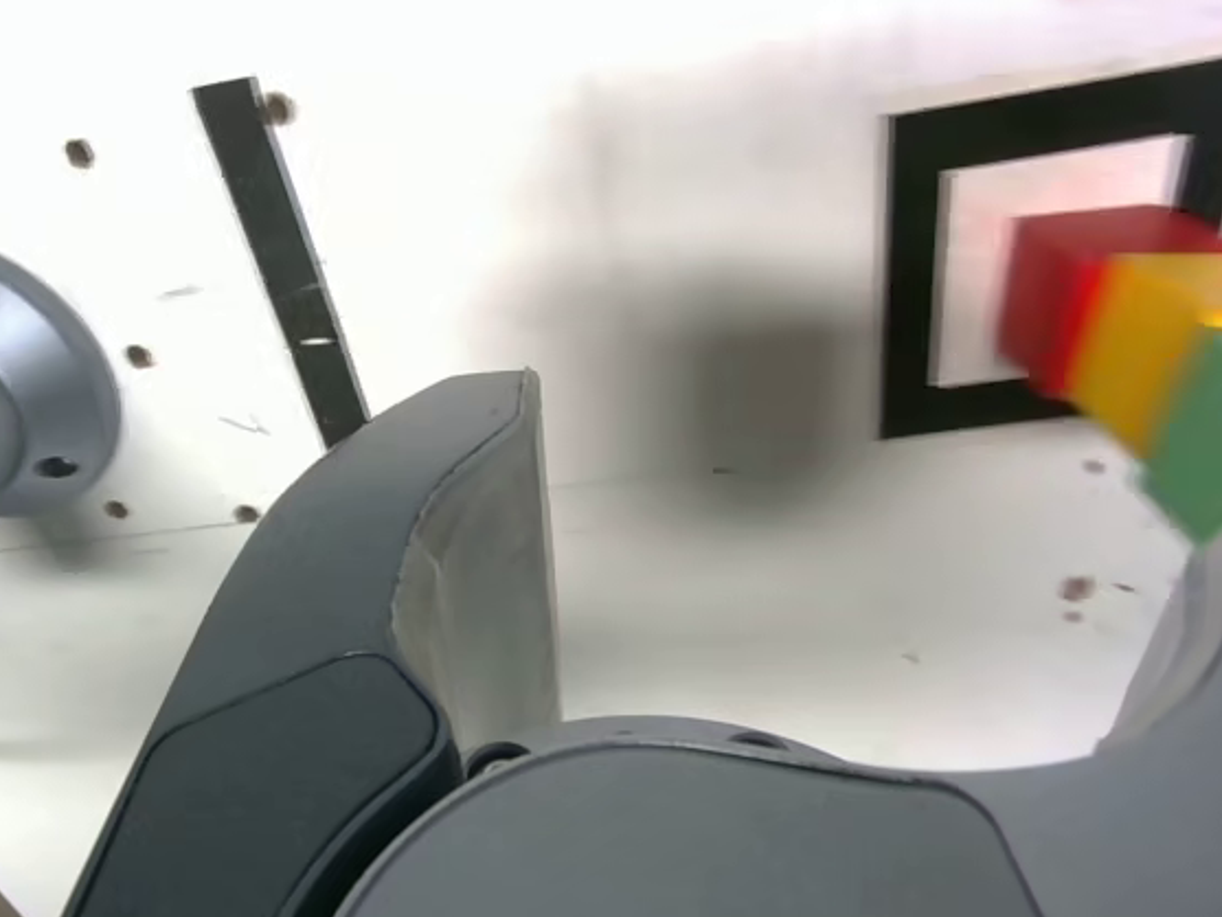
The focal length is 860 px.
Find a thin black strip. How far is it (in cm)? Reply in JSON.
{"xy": [227, 106], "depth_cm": 24.4}
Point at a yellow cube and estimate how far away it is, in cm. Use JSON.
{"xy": [1159, 303], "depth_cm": 19.6}
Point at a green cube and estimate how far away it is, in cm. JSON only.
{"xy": [1192, 468], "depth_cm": 18.7}
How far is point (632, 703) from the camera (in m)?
0.37
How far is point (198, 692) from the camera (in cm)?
7.4
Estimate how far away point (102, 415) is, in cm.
29.5
